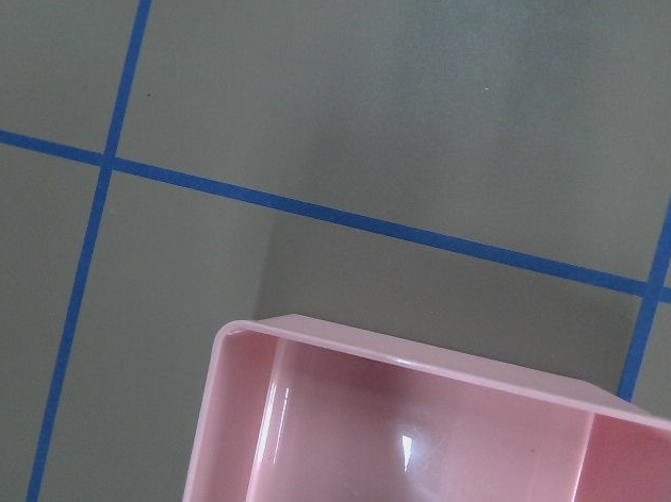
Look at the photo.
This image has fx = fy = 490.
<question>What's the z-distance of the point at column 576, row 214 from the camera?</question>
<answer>0.333 meters</answer>
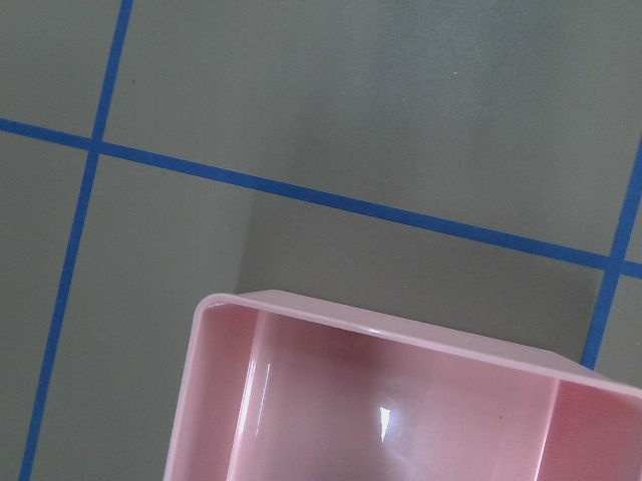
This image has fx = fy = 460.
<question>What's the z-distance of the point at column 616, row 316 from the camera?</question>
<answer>0.324 meters</answer>
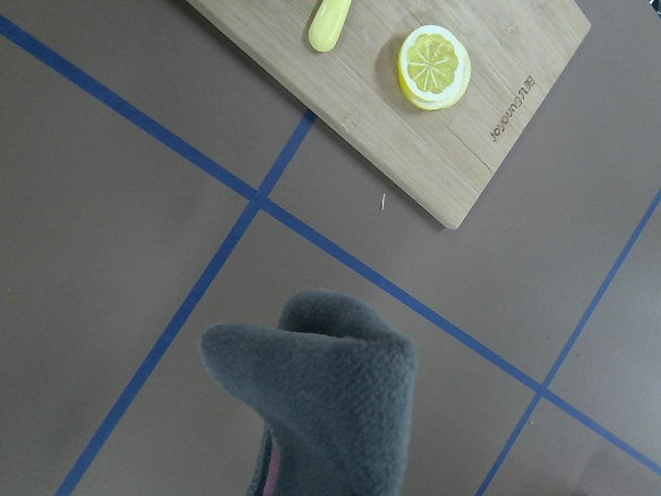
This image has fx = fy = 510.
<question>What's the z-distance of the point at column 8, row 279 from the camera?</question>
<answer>0.347 meters</answer>
